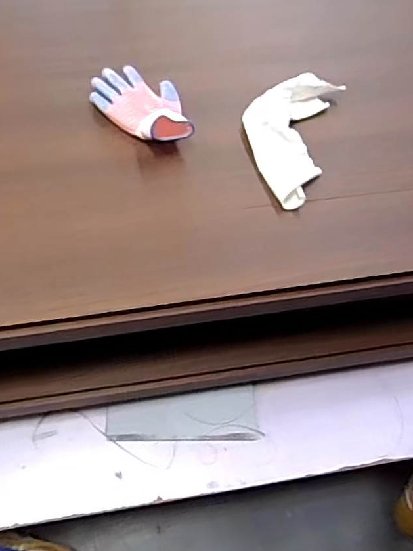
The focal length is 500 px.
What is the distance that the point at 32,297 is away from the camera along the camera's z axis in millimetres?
1150

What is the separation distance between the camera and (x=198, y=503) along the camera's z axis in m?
0.842

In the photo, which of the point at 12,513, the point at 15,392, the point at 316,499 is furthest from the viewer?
the point at 316,499

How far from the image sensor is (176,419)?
761 millimetres

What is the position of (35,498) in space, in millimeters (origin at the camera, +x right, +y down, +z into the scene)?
(-247, 323, 693)

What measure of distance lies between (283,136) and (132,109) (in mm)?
224

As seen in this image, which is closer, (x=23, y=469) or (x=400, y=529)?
(x=23, y=469)

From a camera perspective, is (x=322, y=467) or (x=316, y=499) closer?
(x=322, y=467)

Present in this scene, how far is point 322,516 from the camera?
836 mm

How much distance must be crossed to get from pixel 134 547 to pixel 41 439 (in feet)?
0.880

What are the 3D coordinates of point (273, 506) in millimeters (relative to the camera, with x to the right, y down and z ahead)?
(117, 403, 839)

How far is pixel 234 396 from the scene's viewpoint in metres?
0.780

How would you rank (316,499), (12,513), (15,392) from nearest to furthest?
(12,513) < (15,392) < (316,499)

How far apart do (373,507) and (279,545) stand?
18.0 centimetres

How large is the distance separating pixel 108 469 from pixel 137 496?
0.061 metres

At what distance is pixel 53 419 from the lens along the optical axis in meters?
0.753

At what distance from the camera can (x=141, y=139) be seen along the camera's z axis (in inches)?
28.31

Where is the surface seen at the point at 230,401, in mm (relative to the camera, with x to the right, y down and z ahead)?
(37, 203, 777)

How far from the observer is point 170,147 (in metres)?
0.721

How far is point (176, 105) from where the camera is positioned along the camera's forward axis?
0.754 metres

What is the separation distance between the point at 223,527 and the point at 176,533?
0.083 meters

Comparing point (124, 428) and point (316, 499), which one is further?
point (316, 499)

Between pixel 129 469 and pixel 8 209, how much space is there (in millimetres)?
693
